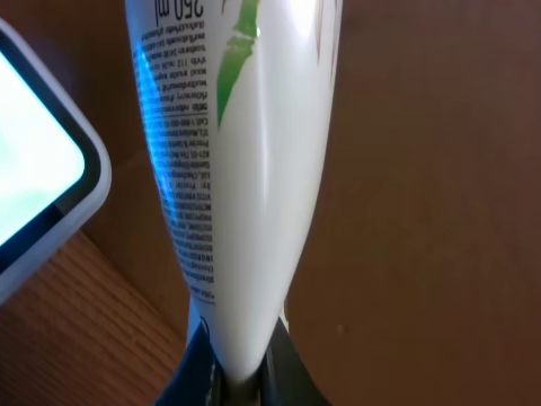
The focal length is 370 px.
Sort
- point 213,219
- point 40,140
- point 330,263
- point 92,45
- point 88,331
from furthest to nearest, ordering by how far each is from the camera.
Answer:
point 330,263 → point 88,331 → point 92,45 → point 40,140 → point 213,219

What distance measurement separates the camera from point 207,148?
0.066 metres

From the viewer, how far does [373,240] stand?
0.247 meters

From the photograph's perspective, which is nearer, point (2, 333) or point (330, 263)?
point (2, 333)

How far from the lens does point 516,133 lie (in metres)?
0.209

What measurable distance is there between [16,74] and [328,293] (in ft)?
0.748

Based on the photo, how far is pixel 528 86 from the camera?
0.646 feet

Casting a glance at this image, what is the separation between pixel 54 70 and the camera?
0.188m

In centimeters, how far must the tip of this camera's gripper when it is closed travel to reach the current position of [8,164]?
9.4

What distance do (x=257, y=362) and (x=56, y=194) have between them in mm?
96

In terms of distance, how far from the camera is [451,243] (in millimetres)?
247

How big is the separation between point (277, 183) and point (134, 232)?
196mm

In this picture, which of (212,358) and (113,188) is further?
(113,188)

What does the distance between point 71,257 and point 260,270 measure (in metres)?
0.191

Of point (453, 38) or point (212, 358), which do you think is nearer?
point (212, 358)

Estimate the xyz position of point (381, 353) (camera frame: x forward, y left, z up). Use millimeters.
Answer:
(302, -89, -121)

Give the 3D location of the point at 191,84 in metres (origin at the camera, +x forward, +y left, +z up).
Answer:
(0.064, 0.014, 0.021)

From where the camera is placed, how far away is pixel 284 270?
75mm

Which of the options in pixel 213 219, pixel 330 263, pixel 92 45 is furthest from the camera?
pixel 330 263

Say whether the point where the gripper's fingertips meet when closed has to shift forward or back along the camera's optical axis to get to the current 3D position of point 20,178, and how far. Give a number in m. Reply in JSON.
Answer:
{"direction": "forward", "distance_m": 0.021}

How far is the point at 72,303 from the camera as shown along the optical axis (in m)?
0.204

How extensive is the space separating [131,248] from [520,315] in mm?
281

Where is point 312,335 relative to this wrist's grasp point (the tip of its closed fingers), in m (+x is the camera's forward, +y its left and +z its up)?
(0.199, -0.041, -0.071)

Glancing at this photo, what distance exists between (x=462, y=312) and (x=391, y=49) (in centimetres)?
19.8

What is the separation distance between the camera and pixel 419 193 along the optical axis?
0.228m

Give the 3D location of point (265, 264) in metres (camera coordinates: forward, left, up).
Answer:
(0.071, 0.001, -0.012)

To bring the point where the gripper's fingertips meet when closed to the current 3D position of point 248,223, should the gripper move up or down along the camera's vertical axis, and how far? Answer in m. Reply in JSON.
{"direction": "up", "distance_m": 0.030}
